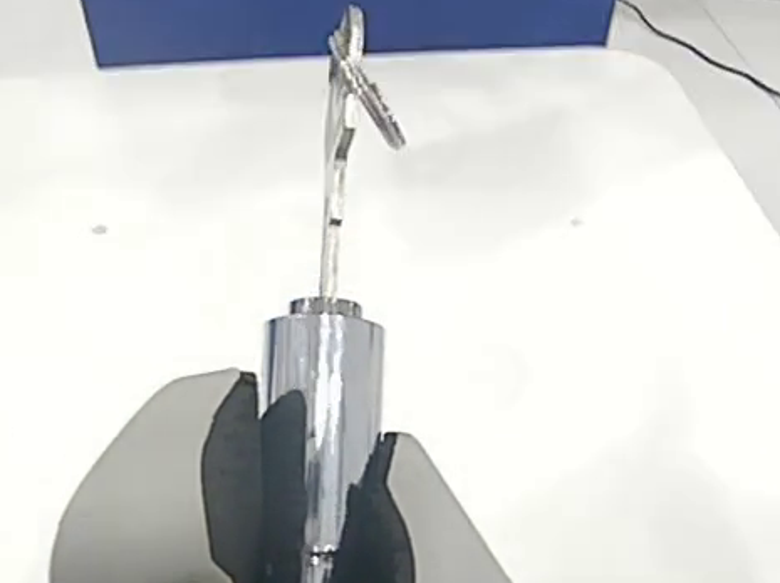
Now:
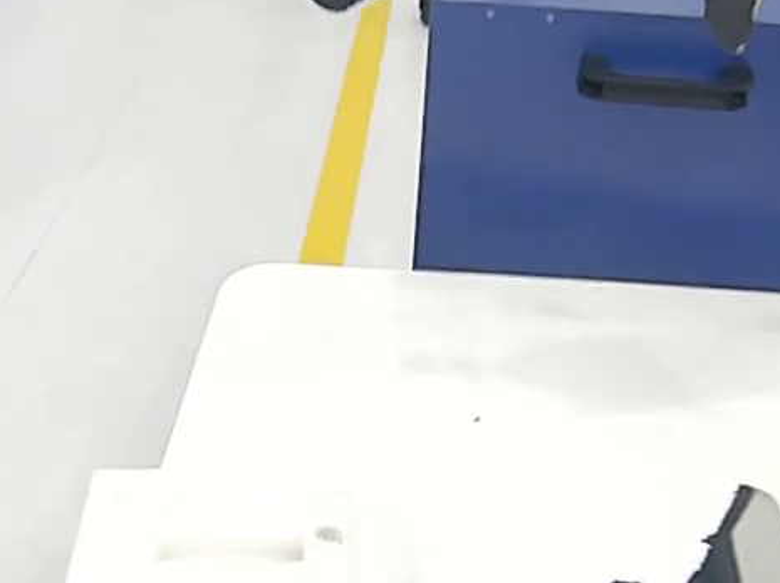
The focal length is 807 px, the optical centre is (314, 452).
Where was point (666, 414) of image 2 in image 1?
[381, 193]
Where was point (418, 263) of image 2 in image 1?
[103, 86]
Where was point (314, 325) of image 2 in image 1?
out of view
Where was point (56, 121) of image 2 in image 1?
out of view
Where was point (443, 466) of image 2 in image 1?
[35, 292]
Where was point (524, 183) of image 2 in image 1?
out of view
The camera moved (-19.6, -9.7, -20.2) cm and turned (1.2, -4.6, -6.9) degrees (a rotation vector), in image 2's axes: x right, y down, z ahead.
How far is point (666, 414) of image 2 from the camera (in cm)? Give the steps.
In image 1: (381, 193)
Lens distortion: small
Corrected for the turn = (381, 193) rotated by (-1.2, 4.6, 6.9) degrees = (476, 222)
Shift in y = 222 - 414 = -192 px
Pixels from centre = 222 - 452 = -230 px
Depth = (focal length · move down - pixels from centre · move ahead) / shift = (807 · (-9.7) - (-230) · (-20.2)) / (-192) = (-7827.9 - 4646) / (-192) = -12473.9 / (-192) = 65.0 cm
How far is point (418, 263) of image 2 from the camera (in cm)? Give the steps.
In image 1: (103, 86)
Lens distortion: small
Corrected for the turn = (103, 86) rotated by (-1.2, 4.6, 6.9) degrees = (215, 93)
Shift in x = 215 - 418 = -203 px
Pixels from centre = 215 - 314 = -99 px
Depth = (focal length · move right - pixels from centre · move ahead) / shift = (807 · (-19.6) - (-99) · (-20.2)) / (-203) = (-15817.2 - 1999.8) / (-203) = -17817 / (-203) = 87.8 cm
